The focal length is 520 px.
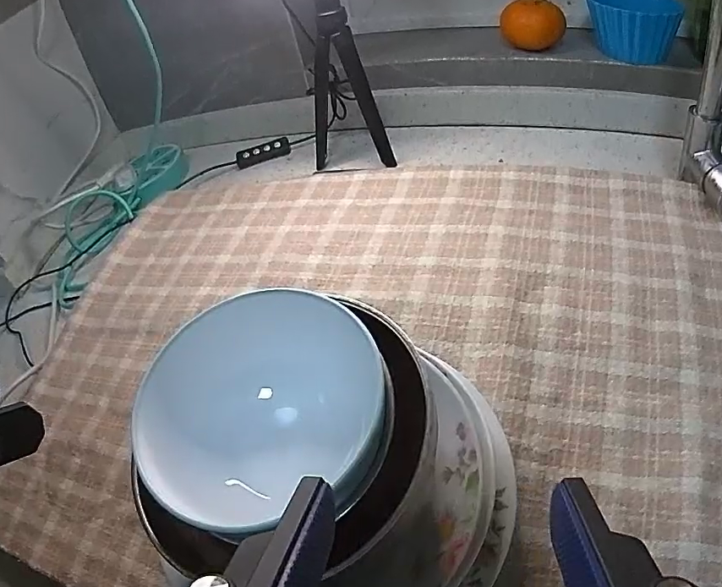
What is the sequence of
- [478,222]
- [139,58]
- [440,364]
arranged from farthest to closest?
1. [139,58]
2. [478,222]
3. [440,364]

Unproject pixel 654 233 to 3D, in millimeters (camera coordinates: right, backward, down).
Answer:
(232, -371, -53)

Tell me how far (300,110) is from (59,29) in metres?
0.417

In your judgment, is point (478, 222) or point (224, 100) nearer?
point (478, 222)

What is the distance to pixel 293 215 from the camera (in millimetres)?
494

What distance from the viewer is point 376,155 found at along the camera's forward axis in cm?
59.6

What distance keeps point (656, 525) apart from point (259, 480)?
0.208 meters

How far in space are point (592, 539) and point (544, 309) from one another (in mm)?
277

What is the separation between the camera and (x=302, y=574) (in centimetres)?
8.9

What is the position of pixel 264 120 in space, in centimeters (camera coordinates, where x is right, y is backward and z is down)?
(-13.6, -68.2, -23.6)

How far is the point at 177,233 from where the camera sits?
0.526m

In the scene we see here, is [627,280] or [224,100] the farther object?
[224,100]

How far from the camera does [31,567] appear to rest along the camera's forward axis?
307 mm

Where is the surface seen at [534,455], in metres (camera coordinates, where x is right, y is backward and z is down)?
(0.099, -0.278, 0.092)

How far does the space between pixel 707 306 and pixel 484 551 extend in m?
0.239

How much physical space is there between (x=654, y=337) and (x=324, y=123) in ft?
1.348

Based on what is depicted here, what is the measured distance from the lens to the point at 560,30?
0.503 meters

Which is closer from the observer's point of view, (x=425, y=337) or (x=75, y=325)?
(x=425, y=337)

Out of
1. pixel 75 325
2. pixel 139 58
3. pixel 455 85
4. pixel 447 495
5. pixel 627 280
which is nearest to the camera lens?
pixel 447 495

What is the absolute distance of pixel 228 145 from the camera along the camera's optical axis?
0.712 meters

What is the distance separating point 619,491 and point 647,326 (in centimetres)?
12.3

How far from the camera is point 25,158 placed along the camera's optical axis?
24.08 inches

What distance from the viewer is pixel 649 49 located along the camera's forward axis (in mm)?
460
